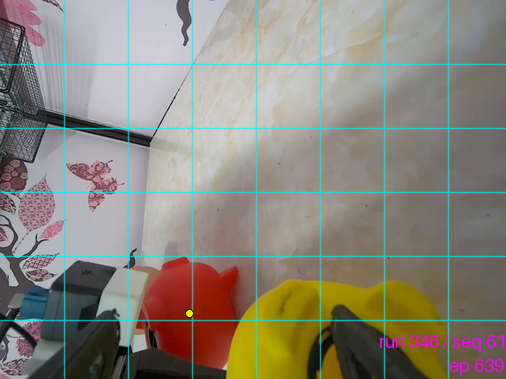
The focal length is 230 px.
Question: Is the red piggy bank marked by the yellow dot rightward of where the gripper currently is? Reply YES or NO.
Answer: NO

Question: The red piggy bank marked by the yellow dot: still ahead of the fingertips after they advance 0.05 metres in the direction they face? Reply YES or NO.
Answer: YES

